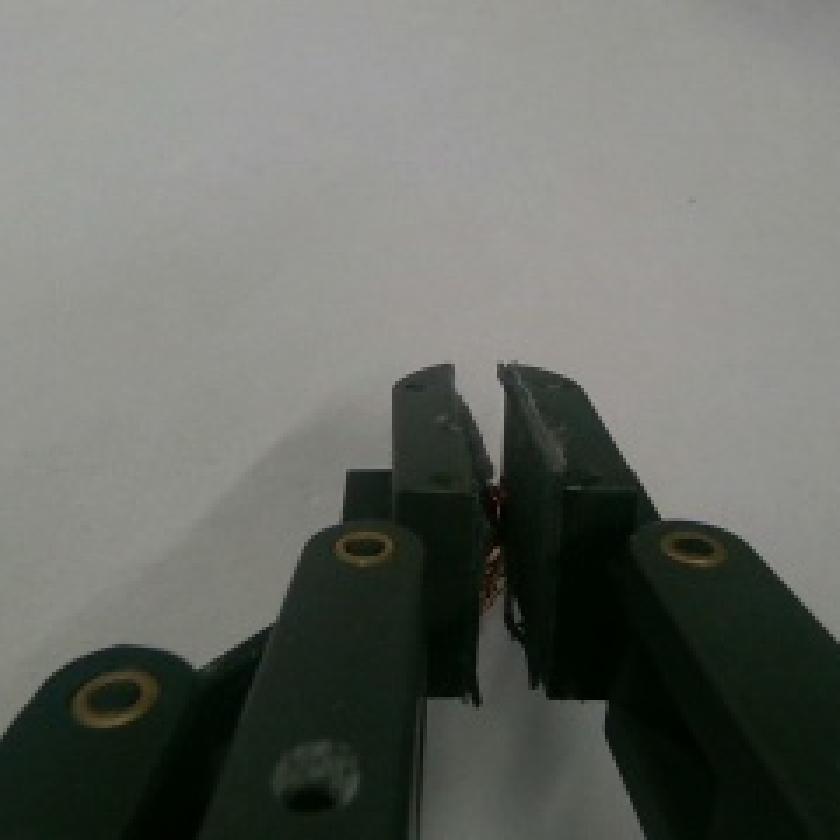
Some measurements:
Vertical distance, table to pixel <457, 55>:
0.0 centimeters
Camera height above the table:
10.1 centimeters
